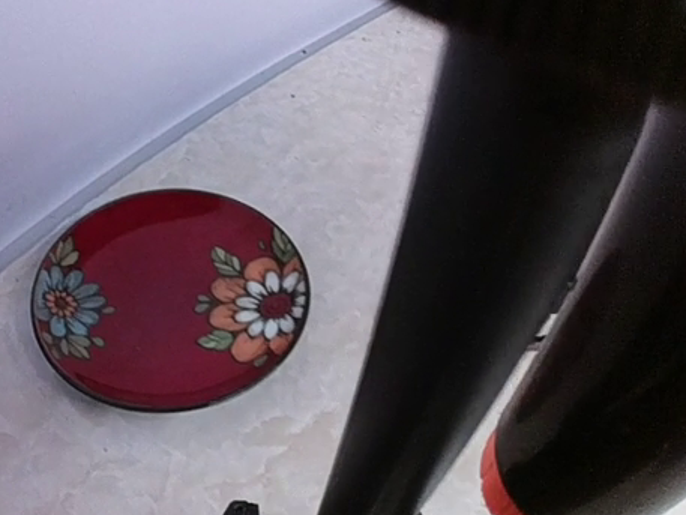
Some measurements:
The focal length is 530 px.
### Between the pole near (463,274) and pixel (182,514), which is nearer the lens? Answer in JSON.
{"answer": "pole near (463,274)"}

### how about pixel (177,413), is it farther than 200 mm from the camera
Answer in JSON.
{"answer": true}

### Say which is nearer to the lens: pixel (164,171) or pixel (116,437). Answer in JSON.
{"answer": "pixel (116,437)"}

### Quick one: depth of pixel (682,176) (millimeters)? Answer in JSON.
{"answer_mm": 49}

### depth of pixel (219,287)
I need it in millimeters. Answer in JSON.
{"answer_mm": 304}

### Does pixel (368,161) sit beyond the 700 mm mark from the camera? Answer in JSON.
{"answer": false}

